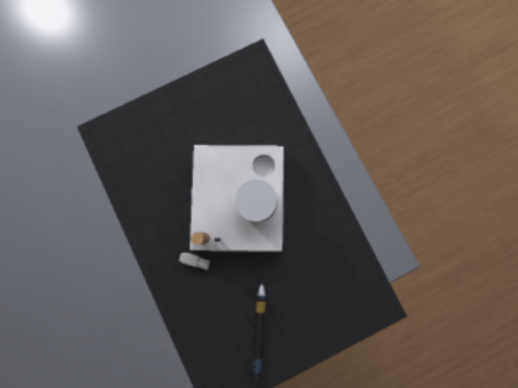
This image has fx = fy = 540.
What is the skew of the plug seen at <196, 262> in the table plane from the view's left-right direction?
17 degrees
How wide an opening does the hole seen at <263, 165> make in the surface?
3 cm
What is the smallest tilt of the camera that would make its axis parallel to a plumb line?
5 degrees
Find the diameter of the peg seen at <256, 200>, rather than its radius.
5 cm
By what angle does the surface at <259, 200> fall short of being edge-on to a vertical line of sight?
90 degrees
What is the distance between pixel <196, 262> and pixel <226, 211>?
8 cm
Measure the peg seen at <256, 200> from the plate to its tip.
5 cm
